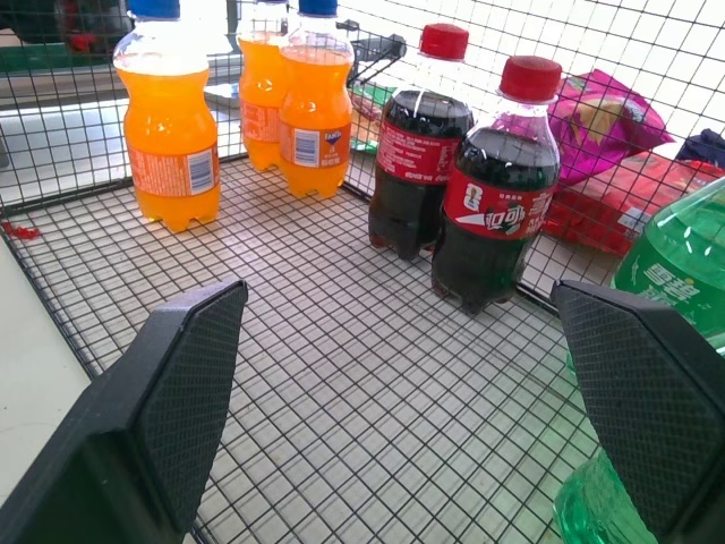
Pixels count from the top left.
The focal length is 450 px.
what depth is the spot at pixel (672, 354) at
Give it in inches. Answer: approx. 2.7 inches
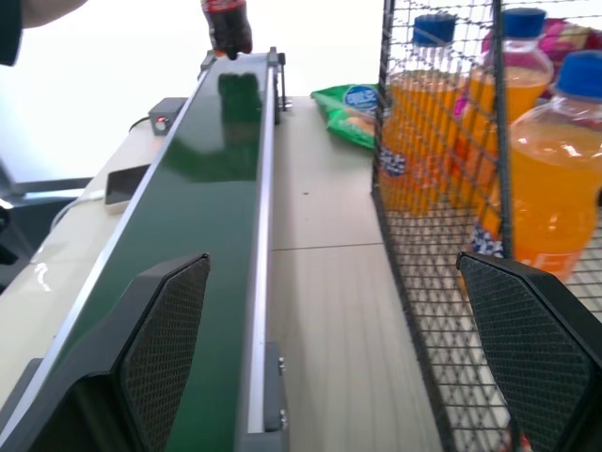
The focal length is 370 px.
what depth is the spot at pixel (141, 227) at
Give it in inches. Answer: approx. 10.0 inches
